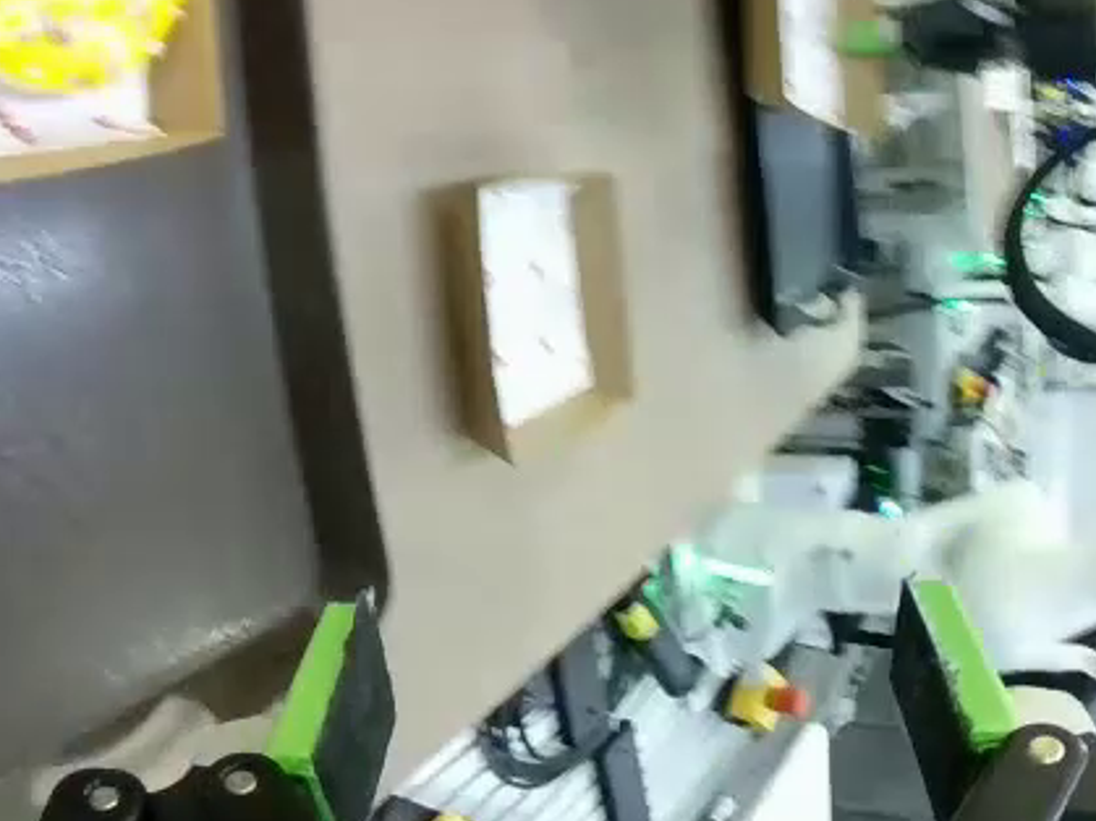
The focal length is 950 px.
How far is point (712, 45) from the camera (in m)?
0.75
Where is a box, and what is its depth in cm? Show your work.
Position in the image: (576, 294)
Opposite edges: (521, 177), (555, 444)
Size in pixels = sqrt((555 - 521)^2 + (444 - 177)^2) = 269 px
True size: about 14.9 cm
Depth = focal length * true size / size in pixels = 950 * 14.9 / 269 = 52.6 cm
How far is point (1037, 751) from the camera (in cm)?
9.2
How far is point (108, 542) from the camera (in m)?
0.29
